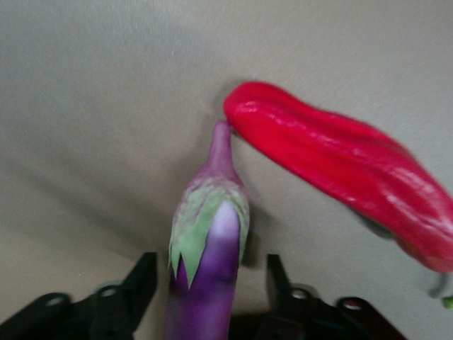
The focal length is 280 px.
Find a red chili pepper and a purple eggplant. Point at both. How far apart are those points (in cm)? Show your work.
Red chili pepper: pixel (351, 161), depth ~ 12.0 cm
Purple eggplant: pixel (209, 229), depth ~ 11.8 cm
Offset in the image plane ~ 6.9 cm
Depth offset = 12.0 - 11.8 = 0.2 cm
Straight-line distance = sqrt(offset in the image plane**2 + depth offset**2) = sqrt(6.9**2 + 0.2**2) = 6.9 cm
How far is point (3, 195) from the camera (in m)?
0.157
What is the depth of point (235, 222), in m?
0.119
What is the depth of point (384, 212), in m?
0.124
